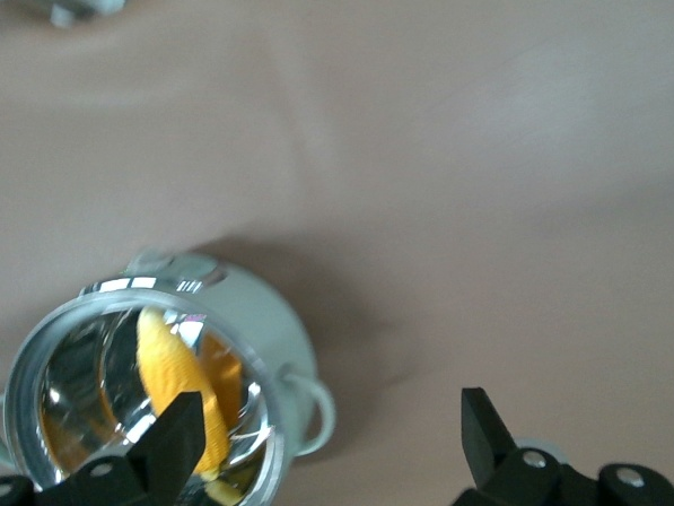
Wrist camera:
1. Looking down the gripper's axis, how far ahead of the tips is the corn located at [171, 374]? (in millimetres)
Roughly 193 millimetres.
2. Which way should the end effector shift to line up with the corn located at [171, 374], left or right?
That's left.
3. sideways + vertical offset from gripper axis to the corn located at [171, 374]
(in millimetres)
The gripper should go 149 millimetres to the left and 78 millimetres down.
